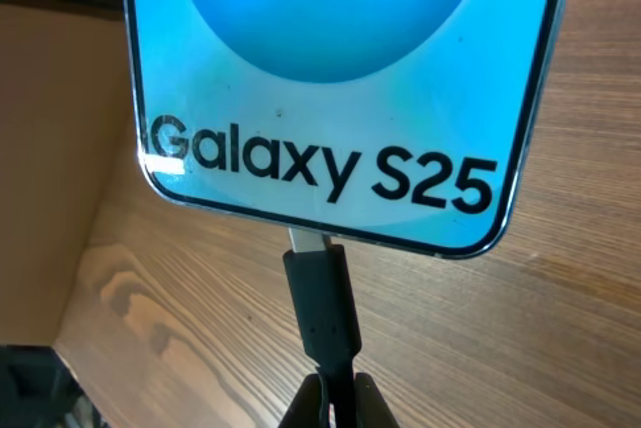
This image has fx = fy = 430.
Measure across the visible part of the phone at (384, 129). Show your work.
Real size ≈ 6.8 cm
Endpoints: (137, 129), (532, 129)
Apparent size = 532 − 137 = 395 px
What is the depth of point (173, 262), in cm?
60.2
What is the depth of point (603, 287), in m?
0.29
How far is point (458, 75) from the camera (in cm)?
6.0
